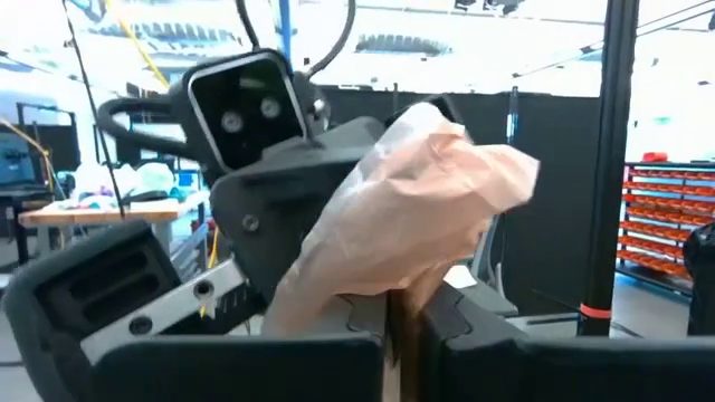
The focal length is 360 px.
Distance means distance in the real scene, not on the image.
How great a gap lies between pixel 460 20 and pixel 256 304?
470.9 cm

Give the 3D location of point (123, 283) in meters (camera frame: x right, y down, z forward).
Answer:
(-0.073, 0.024, 0.110)

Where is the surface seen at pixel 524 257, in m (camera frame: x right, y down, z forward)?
(1.135, 0.366, 2.500)

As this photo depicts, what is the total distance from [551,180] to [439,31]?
250.3 centimetres

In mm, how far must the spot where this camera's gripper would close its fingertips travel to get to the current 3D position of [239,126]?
88

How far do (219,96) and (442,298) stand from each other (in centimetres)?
11.9

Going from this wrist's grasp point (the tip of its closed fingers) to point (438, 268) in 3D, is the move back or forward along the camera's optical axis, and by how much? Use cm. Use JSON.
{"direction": "back", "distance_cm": 3.5}

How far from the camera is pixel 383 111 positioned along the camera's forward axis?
2315 mm

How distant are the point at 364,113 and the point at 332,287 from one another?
2.294m

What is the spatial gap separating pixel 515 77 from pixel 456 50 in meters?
0.779

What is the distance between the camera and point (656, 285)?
315.3cm

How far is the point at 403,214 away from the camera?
0.070m

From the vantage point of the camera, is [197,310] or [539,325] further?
[539,325]

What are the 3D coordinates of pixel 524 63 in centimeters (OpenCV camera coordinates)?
(196.9, -170.0, 432.3)

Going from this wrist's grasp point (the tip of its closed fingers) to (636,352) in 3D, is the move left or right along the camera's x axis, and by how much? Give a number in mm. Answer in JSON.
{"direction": "right", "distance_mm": 17}

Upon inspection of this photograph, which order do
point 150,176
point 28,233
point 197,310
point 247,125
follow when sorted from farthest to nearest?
1. point 28,233
2. point 150,176
3. point 247,125
4. point 197,310

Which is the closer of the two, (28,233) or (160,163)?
(160,163)

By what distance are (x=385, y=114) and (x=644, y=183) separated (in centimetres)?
268.3

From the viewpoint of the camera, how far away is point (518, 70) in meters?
4.288

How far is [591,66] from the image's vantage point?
433.4cm

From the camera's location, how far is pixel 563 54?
4301 mm

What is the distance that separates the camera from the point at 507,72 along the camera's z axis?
4362 mm

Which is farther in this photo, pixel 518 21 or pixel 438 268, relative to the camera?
pixel 518 21

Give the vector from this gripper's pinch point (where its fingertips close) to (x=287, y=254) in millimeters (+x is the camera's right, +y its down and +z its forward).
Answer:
(-33, -3, 6)

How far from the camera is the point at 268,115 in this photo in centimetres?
15.3

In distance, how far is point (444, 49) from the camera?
4321mm

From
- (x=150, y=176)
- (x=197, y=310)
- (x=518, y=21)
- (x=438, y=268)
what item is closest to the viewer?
(x=438, y=268)
